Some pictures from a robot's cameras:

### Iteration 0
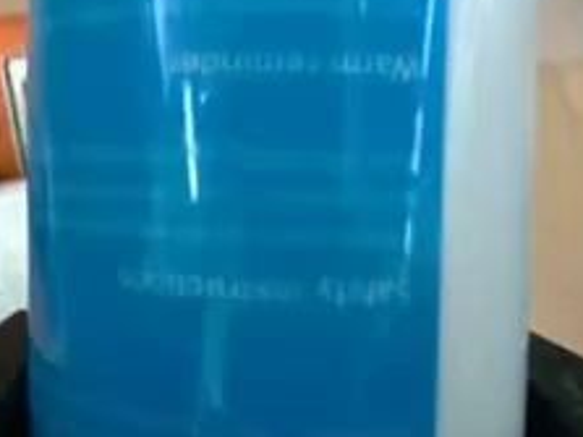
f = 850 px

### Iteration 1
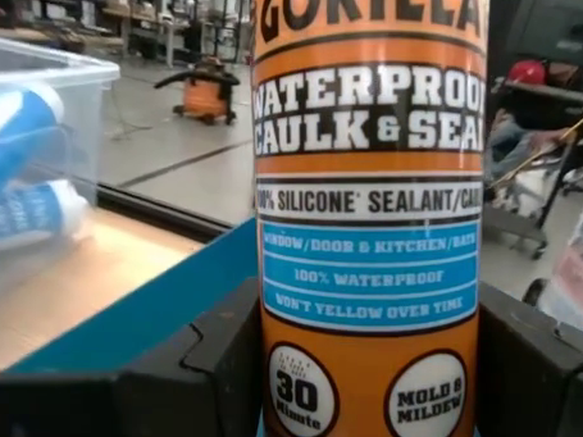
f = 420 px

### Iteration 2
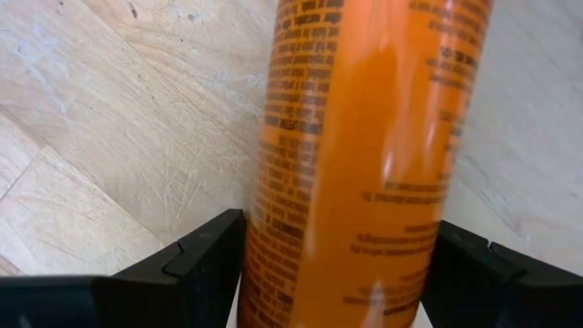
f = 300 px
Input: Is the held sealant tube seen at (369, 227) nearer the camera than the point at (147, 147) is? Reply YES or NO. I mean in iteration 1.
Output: YES
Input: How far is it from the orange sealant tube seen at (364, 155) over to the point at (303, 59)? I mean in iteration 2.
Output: Around 1.0in
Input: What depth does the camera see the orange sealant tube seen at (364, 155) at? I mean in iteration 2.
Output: Around 2.4in
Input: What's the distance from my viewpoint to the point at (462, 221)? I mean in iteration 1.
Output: Around 2.7in
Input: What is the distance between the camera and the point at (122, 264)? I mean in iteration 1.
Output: Around 13.9in
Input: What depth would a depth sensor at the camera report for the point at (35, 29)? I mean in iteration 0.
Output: Around 2.8in
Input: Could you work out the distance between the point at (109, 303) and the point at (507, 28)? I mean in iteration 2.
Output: Around 4.6in
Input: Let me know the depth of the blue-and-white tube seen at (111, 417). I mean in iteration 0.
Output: Around 2.7in
